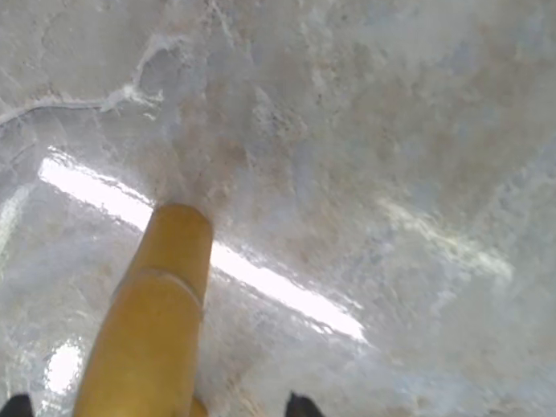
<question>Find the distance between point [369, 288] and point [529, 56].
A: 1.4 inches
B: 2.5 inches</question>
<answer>B: 2.5 inches</answer>
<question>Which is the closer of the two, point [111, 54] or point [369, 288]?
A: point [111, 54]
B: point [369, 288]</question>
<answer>A: point [111, 54]</answer>
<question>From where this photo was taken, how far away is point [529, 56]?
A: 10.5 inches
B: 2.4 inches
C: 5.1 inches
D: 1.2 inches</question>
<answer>C: 5.1 inches</answer>
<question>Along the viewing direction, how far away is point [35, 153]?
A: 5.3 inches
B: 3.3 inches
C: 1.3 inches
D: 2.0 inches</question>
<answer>A: 5.3 inches</answer>
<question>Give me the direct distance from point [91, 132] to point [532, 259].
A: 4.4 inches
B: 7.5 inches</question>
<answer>A: 4.4 inches</answer>
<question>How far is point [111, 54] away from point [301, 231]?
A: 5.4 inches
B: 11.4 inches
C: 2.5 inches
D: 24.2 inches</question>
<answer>C: 2.5 inches</answer>
